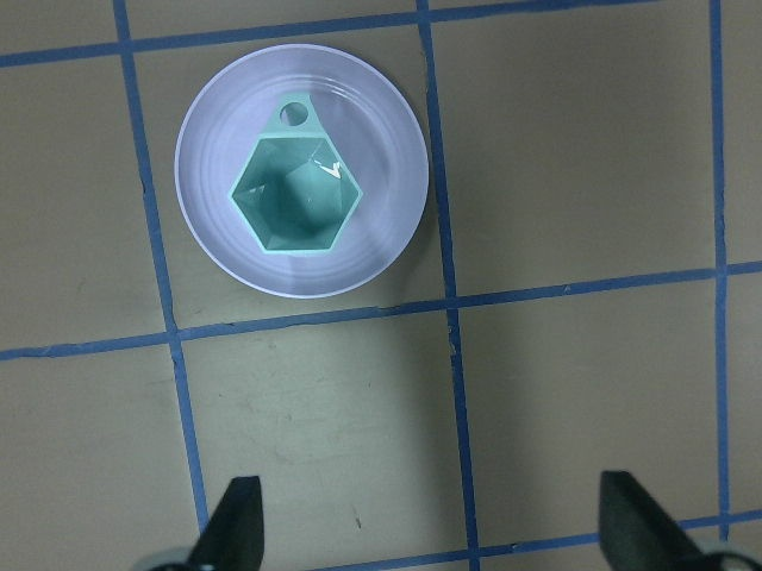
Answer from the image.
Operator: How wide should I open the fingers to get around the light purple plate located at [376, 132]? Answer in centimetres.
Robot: About 20.0 centimetres.
